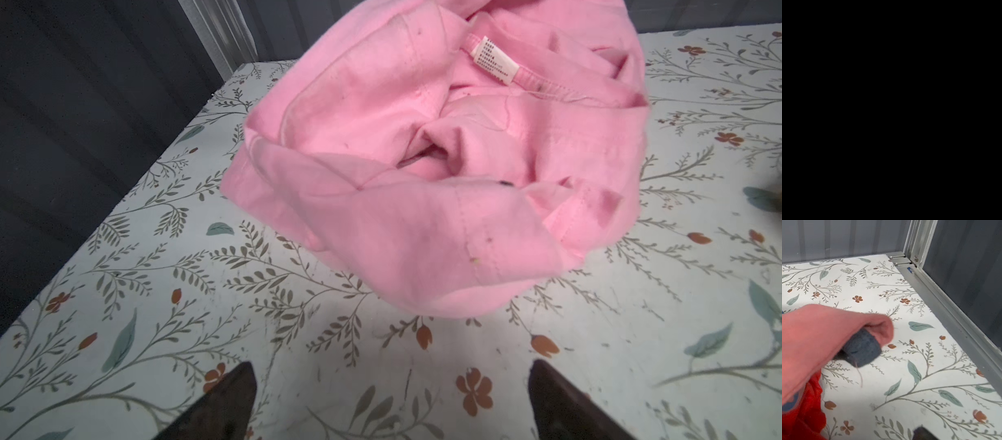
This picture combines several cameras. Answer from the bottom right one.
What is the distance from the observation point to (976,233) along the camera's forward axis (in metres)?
0.385

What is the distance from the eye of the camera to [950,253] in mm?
442

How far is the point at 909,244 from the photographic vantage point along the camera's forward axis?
0.505 meters

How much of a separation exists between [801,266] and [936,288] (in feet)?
0.905

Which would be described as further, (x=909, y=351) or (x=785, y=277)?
(x=785, y=277)

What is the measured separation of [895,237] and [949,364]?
321 millimetres

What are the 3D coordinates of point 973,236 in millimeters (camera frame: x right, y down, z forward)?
(120, -142, 392)

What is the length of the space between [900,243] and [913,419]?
393 mm

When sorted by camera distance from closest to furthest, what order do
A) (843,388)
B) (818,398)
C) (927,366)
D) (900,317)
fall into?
(818,398) → (843,388) → (927,366) → (900,317)

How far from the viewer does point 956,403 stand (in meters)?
0.246

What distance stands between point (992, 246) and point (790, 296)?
314mm

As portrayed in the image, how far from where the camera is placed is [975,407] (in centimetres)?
24.8

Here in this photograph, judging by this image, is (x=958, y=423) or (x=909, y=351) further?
(x=909, y=351)

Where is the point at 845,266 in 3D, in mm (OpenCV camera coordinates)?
(-91, -119, 397)

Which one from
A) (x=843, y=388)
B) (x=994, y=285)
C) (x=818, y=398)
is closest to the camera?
(x=818, y=398)

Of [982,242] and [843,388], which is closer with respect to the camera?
[843,388]

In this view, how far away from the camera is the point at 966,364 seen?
285 mm

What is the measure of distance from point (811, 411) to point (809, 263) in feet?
0.997

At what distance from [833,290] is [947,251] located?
23.8 cm

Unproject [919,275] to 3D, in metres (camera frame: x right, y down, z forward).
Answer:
(0.050, -0.106, 0.466)

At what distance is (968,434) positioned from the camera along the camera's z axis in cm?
22.6

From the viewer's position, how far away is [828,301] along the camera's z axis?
12.44 inches

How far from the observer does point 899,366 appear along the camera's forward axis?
0.260 meters
